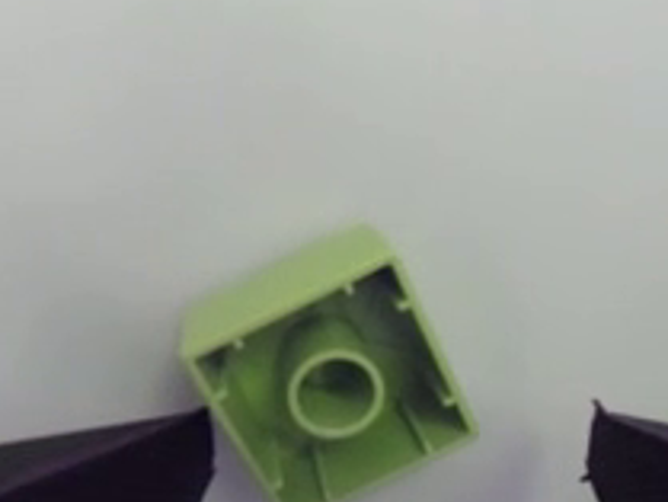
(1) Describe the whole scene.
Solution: A single toy building block lies on a plain, pale surface with its hollow underside showing. Dark gripper fingers reach in from the lower left and lower right edges, and the image is slightly blurry.
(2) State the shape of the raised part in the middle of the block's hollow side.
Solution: It is a round, hollow tube.
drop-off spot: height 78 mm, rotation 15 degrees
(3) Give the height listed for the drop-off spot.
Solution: 78 mm
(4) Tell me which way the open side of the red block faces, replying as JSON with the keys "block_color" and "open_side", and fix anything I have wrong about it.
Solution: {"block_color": "green, not red", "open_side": "facing the camera"}
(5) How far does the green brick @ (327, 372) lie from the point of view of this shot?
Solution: Looks like 10.5 cm.
